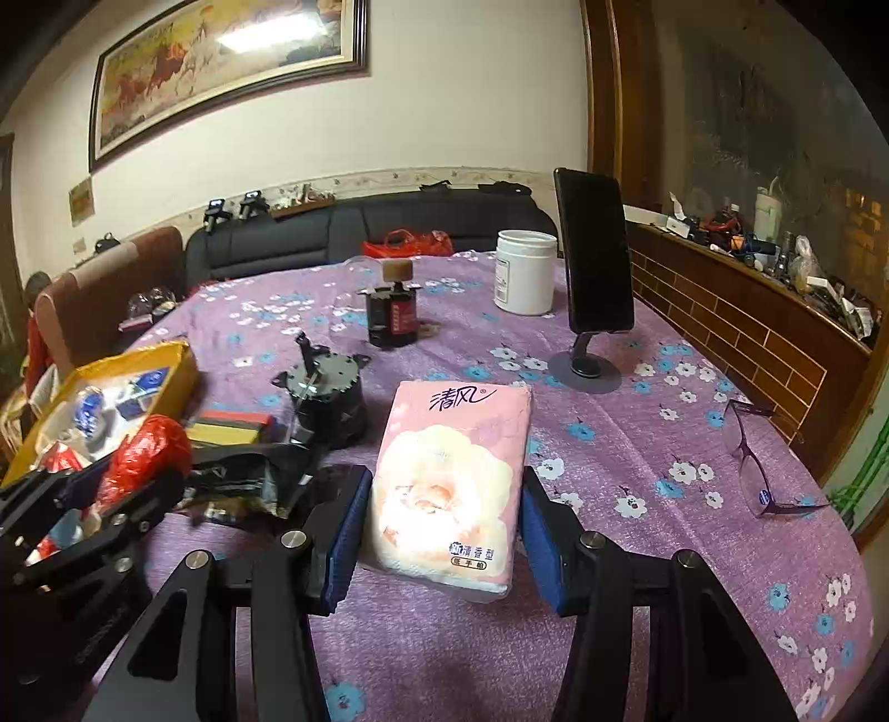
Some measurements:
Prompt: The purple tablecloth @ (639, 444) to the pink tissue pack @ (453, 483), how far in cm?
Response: 21.3

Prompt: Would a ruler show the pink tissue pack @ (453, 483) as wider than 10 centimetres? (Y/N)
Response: N

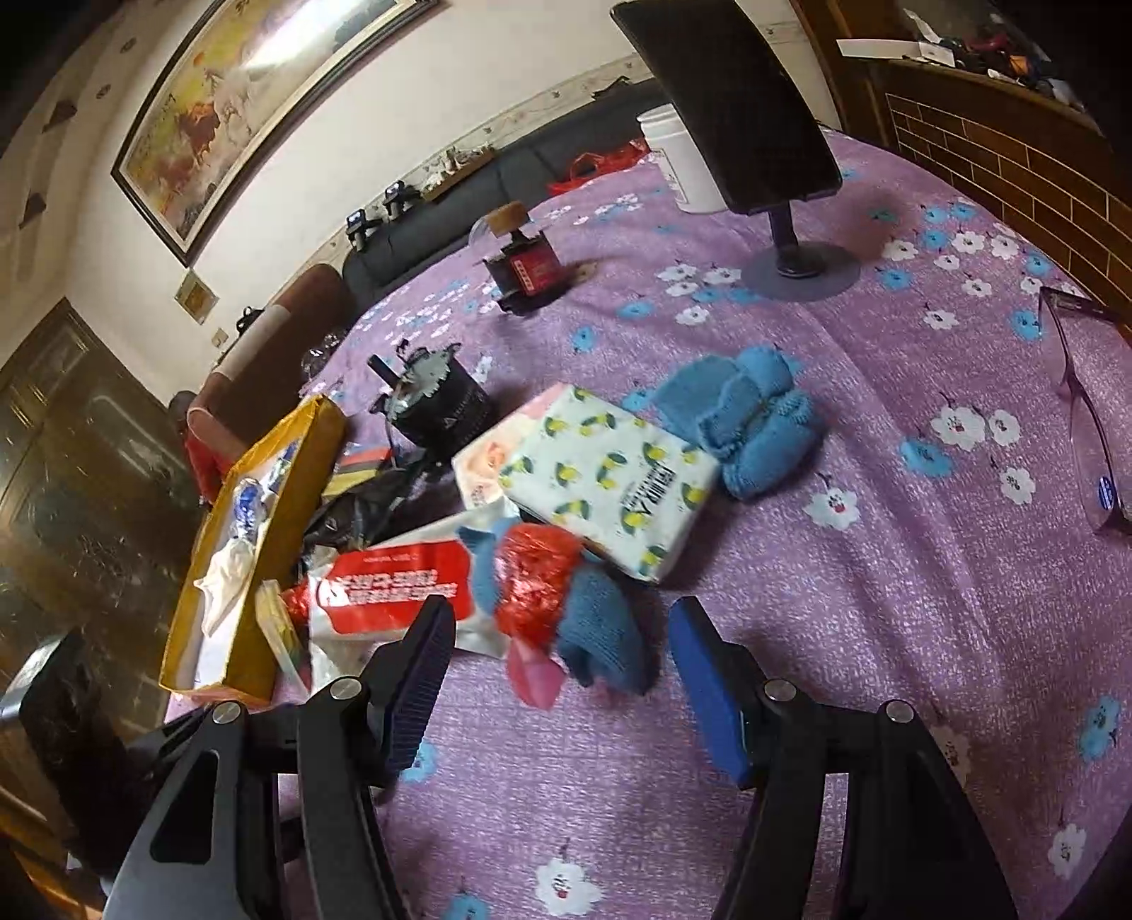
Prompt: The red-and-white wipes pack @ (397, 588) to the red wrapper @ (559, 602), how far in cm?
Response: 8.3

